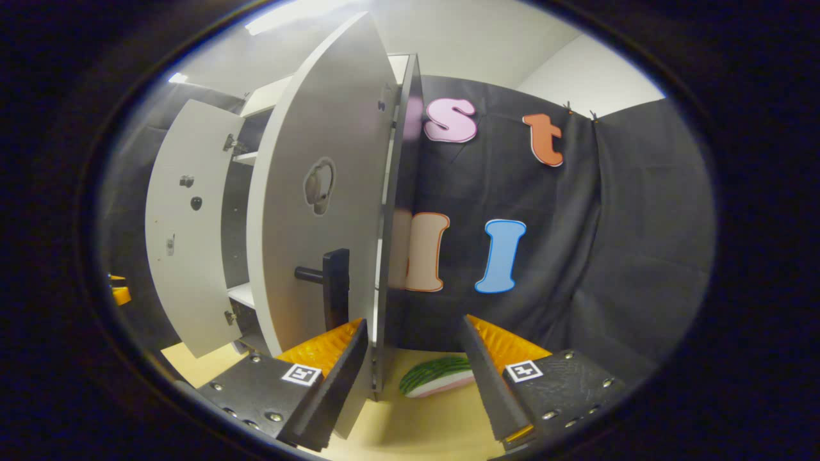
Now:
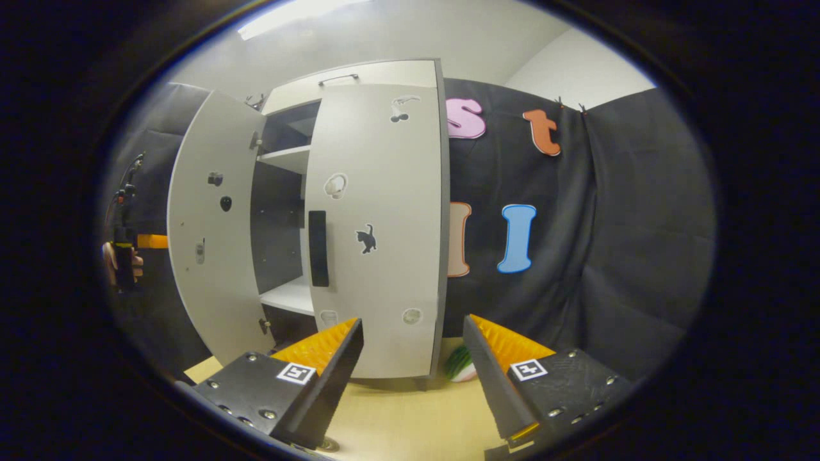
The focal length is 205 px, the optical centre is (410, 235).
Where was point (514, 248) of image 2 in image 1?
[496, 267]
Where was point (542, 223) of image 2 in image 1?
[533, 241]
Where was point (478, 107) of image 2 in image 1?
[470, 109]
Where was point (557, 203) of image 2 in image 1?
[552, 221]
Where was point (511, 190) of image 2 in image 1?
[500, 202]
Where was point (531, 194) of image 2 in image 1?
[523, 209]
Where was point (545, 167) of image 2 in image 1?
[543, 179]
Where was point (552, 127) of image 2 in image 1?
[556, 134]
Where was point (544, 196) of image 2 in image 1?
[539, 212]
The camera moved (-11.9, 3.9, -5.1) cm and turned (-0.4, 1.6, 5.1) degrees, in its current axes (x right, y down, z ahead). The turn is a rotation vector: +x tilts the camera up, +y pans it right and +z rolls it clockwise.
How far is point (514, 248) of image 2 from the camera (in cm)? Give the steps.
Same point in image 1: (496, 267)
Lens distortion: too large to triangulate
Depth by eye ≈ 76.3 cm
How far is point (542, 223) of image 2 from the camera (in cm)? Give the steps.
Same point in image 1: (533, 241)
Lens distortion: too large to triangulate
Depth by eye ≈ 74.2 cm
